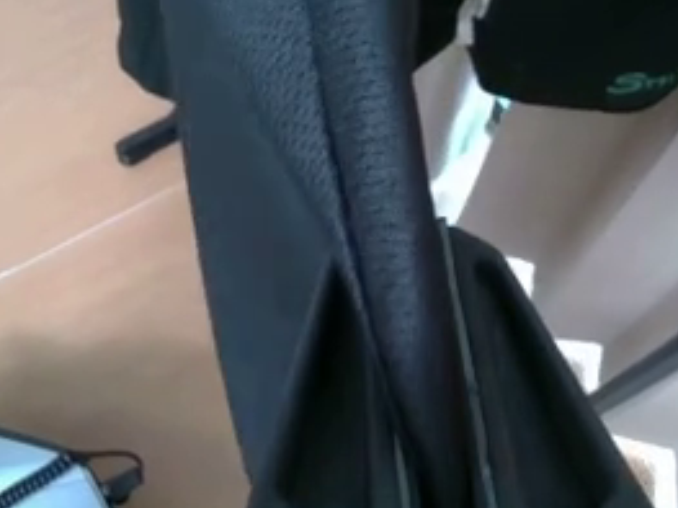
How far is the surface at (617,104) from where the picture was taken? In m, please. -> 0.7 meters
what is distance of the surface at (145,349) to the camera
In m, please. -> 1.2 meters
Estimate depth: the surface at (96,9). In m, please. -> 1.4 meters
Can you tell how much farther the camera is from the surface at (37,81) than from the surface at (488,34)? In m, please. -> 0.8 meters
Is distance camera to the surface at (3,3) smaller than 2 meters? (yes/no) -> Yes
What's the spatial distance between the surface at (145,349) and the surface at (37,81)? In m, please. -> 0.5 meters
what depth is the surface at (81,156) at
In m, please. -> 1.3 meters
